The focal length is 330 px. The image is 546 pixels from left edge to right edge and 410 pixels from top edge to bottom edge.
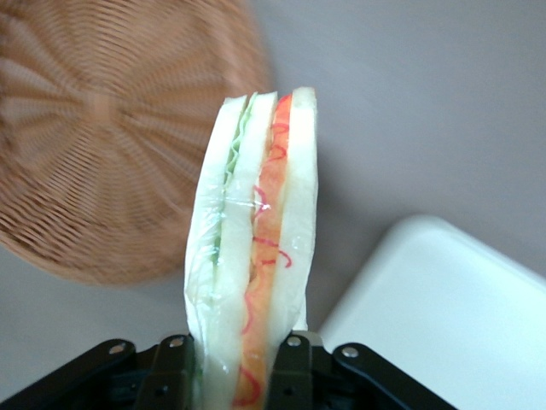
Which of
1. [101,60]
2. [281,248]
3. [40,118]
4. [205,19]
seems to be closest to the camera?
[281,248]

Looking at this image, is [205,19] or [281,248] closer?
[281,248]

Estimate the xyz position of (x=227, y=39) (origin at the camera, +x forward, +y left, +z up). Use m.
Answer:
(0.245, 0.036, 0.126)

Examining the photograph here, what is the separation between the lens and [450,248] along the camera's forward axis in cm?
27.6

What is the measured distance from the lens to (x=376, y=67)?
25.5 cm

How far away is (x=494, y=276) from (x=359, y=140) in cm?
16.1

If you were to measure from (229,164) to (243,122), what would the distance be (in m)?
0.024

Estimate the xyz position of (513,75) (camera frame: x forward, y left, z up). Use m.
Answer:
(0.242, -0.175, 0.098)

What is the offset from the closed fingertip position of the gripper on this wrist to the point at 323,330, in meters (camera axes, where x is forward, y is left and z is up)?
(0.150, -0.058, -0.062)

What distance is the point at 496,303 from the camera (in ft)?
0.921

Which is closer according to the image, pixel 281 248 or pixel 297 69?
pixel 281 248

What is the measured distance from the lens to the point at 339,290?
30.2cm

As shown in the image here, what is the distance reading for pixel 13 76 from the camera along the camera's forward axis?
28.8 centimetres

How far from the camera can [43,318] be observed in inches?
14.27

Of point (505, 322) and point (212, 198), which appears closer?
point (212, 198)

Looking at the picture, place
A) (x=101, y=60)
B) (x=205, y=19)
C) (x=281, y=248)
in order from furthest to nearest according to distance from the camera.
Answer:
(x=101, y=60) → (x=205, y=19) → (x=281, y=248)

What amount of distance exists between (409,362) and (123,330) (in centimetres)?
29.0

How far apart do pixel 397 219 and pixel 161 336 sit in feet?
0.860

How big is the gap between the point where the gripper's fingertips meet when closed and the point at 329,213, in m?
0.145

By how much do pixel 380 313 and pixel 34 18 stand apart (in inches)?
15.30

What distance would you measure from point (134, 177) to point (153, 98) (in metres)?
0.071

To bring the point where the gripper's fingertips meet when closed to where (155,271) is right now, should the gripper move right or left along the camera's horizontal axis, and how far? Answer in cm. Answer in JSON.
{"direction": "left", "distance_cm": 8.6}

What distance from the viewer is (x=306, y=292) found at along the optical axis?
0.307m

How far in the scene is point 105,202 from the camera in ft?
0.999

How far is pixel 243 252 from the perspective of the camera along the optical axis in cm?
12.7

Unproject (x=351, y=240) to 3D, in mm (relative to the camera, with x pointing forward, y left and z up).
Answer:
(289, -67, -27)

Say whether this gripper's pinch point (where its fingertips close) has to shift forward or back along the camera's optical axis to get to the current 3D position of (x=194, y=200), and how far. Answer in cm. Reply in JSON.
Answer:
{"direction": "forward", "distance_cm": 12.6}
